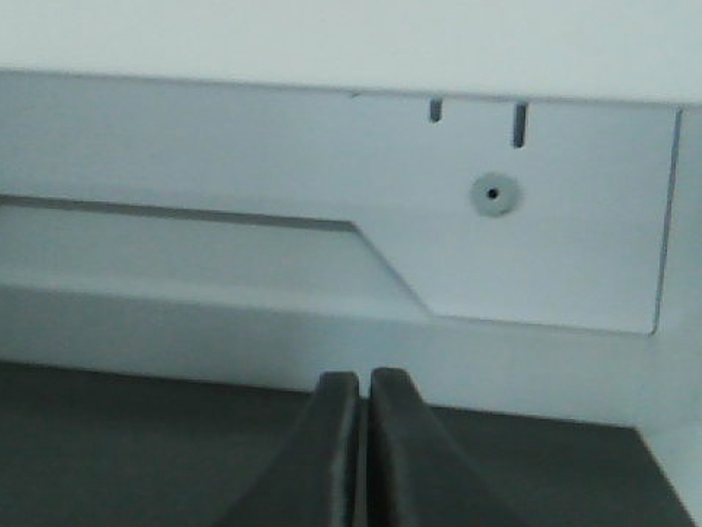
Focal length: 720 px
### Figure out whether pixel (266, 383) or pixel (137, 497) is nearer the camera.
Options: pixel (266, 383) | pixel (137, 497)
pixel (137, 497)

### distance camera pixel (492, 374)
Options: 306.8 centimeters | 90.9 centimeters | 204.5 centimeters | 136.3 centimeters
90.9 centimeters

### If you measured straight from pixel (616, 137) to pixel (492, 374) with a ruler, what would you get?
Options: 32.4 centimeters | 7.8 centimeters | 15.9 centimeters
32.4 centimeters

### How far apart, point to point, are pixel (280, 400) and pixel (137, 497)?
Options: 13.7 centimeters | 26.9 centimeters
26.9 centimeters

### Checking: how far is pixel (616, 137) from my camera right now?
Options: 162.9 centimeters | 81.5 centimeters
81.5 centimeters

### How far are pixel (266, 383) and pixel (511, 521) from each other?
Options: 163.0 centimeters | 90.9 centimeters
90.9 centimeters

